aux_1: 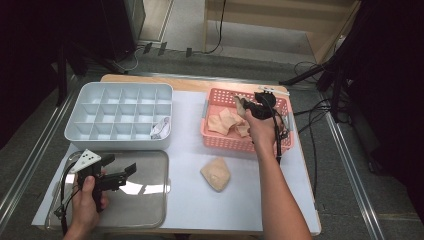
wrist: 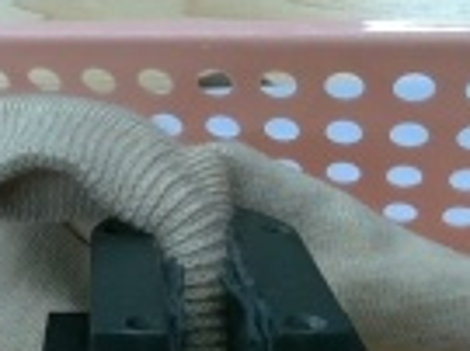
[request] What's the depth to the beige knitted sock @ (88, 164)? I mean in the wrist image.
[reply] Around 8.6 centimeters
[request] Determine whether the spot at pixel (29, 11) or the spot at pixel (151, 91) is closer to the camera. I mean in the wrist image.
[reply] The spot at pixel (151, 91)
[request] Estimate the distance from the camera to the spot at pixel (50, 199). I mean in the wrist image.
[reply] Around 9.1 centimeters
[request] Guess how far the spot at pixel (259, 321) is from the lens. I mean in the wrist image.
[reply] Around 7.9 centimeters
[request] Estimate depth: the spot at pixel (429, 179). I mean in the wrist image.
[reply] Around 19.8 centimeters
